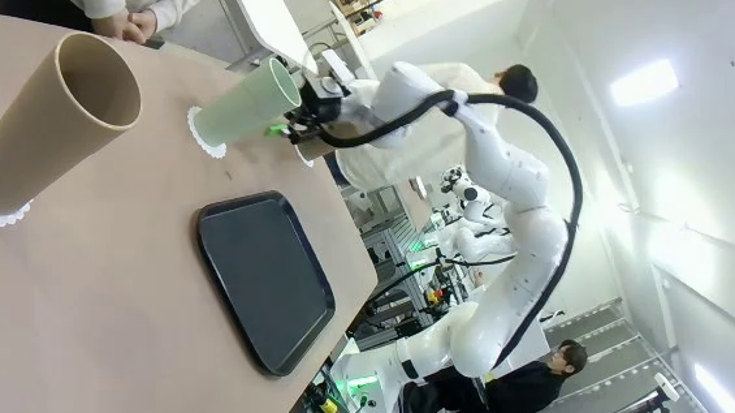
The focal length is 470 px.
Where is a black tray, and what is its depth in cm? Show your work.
Pixel: (258, 254)
Endpoints: (232, 201), (305, 352)
Size in the image = √((305 − 232)² + (352 − 201)²) = 168 px
Actual size ≈ 26.3 cm
Distance from the camera = focal length × actual size / size in the image = 470 × 26.3 / 168 = 73.6 cm
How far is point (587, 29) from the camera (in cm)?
315.8
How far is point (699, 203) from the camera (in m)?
2.666
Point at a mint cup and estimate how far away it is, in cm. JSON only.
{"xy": [267, 94], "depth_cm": 67.8}
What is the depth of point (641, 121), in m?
3.043
